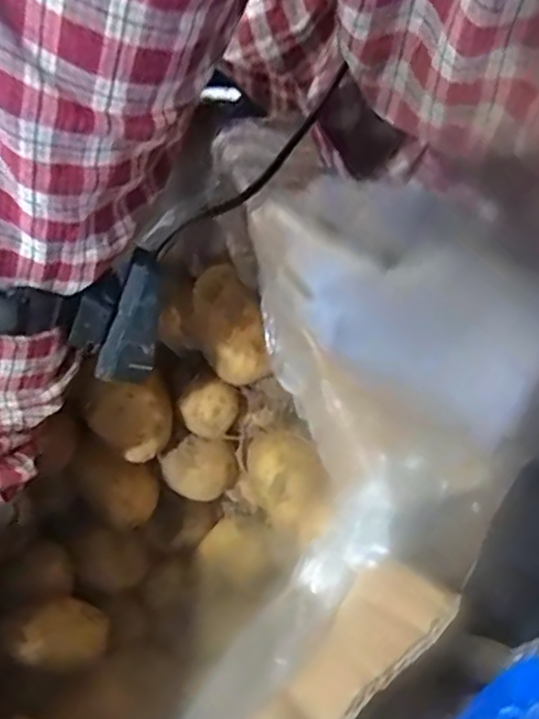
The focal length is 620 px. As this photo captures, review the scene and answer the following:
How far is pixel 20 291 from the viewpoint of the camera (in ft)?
1.035

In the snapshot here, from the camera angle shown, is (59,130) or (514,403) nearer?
(514,403)

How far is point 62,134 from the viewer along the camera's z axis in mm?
261

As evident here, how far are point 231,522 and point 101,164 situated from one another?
393 mm

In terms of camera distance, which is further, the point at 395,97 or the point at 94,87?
the point at 395,97

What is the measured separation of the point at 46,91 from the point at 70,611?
1.348 feet

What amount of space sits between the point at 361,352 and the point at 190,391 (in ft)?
0.983

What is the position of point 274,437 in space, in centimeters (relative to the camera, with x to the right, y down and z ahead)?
(0.6, 7.3, 55.0)

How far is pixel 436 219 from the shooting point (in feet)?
0.855

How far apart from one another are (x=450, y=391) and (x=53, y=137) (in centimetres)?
17.9

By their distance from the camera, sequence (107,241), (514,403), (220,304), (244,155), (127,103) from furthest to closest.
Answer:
(220,304)
(244,155)
(107,241)
(127,103)
(514,403)

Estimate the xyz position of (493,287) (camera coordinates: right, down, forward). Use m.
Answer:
(0.086, -0.026, 0.237)

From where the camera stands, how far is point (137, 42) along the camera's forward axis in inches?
9.53

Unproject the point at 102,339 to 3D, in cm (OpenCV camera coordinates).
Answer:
(-8.8, -0.7, 35.0)

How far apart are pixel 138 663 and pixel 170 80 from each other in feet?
1.476

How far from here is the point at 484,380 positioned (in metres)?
0.236

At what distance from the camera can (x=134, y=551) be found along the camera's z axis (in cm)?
58.2

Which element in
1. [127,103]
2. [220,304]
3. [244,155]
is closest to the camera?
[127,103]

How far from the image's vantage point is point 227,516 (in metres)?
0.599

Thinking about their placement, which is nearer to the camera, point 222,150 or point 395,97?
point 395,97

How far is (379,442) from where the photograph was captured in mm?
297

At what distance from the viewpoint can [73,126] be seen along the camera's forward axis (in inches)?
10.05

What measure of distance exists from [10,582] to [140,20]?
1.535 feet
